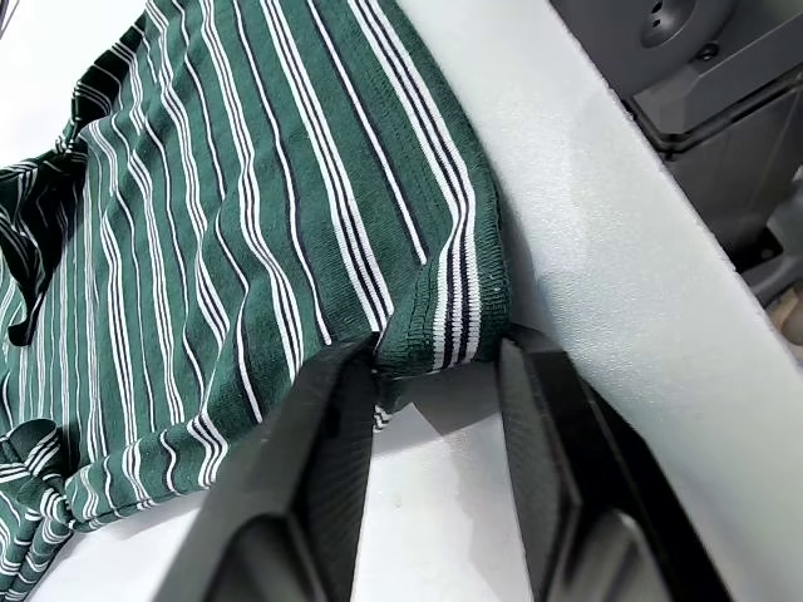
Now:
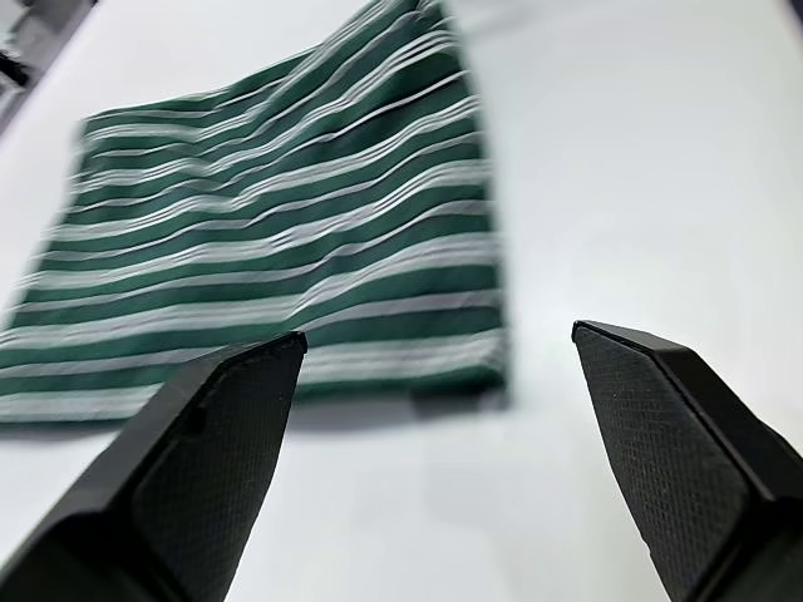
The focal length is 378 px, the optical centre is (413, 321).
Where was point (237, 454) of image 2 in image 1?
on the gripper
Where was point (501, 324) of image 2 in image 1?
moved
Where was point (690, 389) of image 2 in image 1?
on the gripper
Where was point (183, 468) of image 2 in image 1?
on the gripper
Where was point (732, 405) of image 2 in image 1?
on the gripper
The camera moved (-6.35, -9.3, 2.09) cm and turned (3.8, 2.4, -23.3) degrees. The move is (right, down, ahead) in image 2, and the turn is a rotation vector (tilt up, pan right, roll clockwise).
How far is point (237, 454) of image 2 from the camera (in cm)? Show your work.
Match in image 1: it moves with the camera, so can't triangulate
Depth: about 7.0 cm
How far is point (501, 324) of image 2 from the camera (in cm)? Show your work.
Match in image 1: it moved, so can't triangulate
Depth: about 14.6 cm
